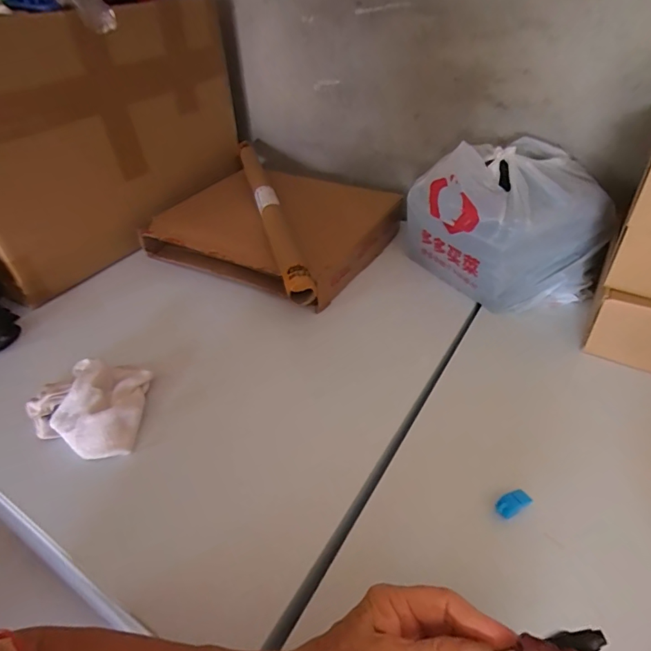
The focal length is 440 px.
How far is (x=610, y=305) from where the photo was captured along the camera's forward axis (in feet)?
1.722

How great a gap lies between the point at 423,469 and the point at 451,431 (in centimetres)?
5.7

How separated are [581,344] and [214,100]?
0.787 m

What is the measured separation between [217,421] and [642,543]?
45.2cm

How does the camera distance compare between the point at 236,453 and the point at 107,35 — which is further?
the point at 107,35

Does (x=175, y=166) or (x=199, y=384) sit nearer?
(x=199, y=384)

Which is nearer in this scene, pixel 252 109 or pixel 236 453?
pixel 236 453

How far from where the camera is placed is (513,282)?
2.003ft

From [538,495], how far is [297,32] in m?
0.920

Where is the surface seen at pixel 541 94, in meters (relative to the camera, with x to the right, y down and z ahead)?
(0.331, -0.353, 0.687)

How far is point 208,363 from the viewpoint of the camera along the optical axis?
59.5 cm

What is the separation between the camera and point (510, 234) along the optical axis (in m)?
0.550

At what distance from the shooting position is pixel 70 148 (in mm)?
658

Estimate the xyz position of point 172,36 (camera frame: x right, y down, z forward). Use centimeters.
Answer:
(-26.3, -49.3, 76.4)

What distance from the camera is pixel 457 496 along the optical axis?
0.429m

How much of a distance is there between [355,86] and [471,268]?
450 millimetres

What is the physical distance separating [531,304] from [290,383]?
360 mm

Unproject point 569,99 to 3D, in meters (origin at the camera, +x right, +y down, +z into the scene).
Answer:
(0.365, -0.338, 0.669)

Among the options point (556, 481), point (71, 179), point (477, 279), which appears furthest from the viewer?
point (71, 179)

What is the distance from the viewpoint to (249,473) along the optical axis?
1.844 ft

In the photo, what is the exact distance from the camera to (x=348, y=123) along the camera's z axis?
0.882 m

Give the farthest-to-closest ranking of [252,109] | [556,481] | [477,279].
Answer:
[252,109], [477,279], [556,481]

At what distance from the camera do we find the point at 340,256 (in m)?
0.660
